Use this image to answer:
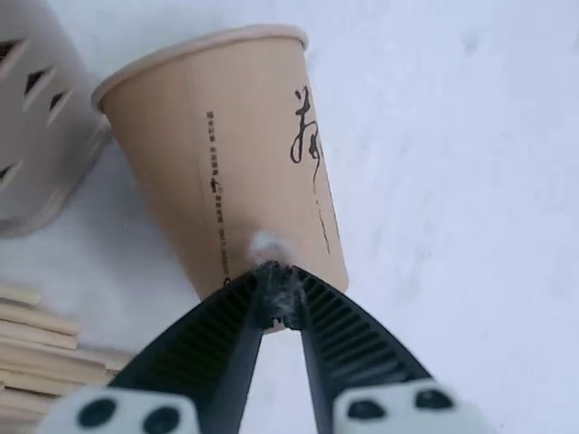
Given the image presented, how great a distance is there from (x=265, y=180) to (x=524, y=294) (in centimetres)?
16.0

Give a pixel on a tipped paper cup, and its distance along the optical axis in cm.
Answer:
[236,154], 13.0 cm

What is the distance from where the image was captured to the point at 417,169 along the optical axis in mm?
203

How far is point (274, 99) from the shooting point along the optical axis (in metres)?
0.132

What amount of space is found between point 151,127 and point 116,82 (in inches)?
0.65

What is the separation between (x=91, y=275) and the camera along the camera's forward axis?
16.6 cm

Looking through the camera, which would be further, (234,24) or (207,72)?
(234,24)

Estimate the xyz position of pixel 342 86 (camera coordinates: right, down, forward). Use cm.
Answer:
(2.1, -6.3, 19.6)

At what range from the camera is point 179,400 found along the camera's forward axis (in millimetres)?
80

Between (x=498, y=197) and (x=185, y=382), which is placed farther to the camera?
(x=498, y=197)

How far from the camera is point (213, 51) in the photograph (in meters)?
0.122

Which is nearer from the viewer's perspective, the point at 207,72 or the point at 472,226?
the point at 207,72

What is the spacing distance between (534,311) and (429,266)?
0.065 m

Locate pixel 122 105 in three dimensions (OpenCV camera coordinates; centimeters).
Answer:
(-5.6, -3.6, 13.0)

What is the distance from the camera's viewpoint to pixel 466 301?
206mm

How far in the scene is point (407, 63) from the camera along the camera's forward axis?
20.5 centimetres

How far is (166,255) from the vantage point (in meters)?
0.174
